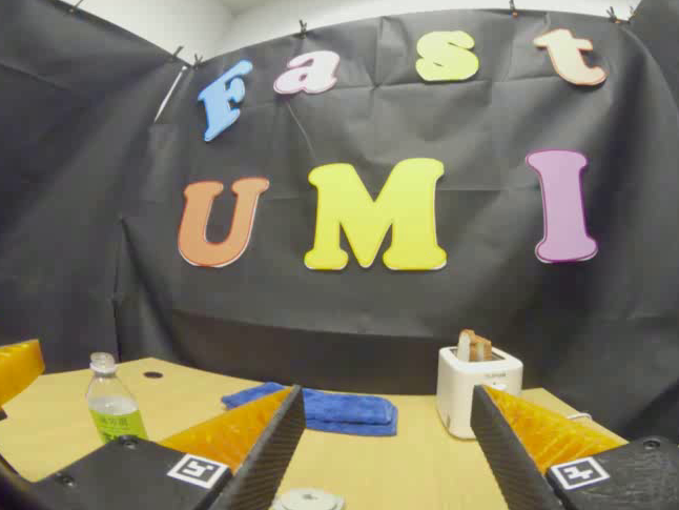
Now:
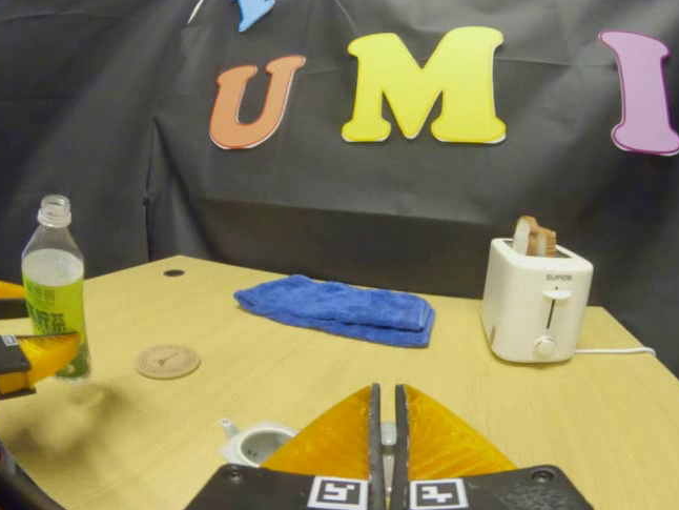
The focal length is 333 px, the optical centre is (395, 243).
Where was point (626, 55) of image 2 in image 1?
[549, 174]
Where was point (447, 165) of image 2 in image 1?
[397, 289]
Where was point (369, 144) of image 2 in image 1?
[329, 272]
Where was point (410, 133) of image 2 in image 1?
[365, 262]
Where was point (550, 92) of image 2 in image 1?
[483, 217]
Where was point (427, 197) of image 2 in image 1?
[381, 315]
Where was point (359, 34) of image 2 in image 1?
[318, 162]
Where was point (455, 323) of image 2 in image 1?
[416, 415]
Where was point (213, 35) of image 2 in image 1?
[180, 138]
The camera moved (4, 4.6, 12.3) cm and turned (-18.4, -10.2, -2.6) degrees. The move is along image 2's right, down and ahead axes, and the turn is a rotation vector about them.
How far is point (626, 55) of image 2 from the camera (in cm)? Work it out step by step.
Match in image 1: (549, 174)
Lens distortion: too large to triangulate
Depth by eye ≈ 40.9 cm
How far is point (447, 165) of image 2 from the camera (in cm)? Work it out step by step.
Match in image 1: (397, 289)
Lens distortion: too large to triangulate
Depth by eye ≈ 62.8 cm
